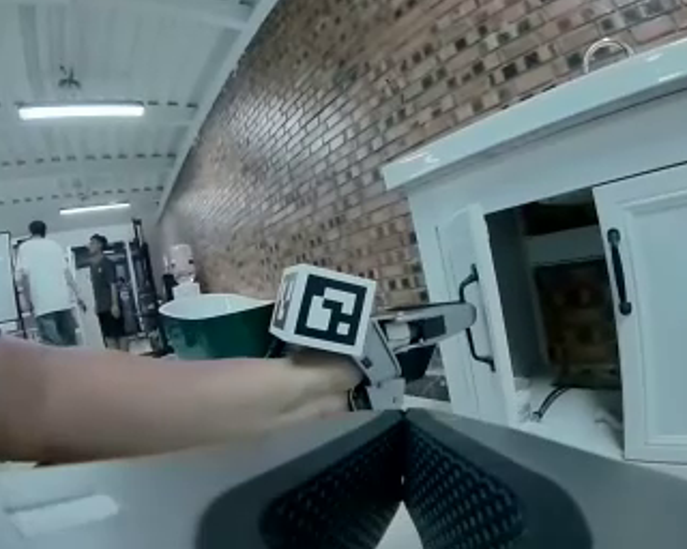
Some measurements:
Relative to the camera, the spot at <265, 266> sits at a depth of 2.38 metres.
For the spot at <288, 333> versus the spot at <342, 99>, closer to the camera is the spot at <288, 333>.
Measured from the camera, the spot at <168, 101> is 3.23 metres away.
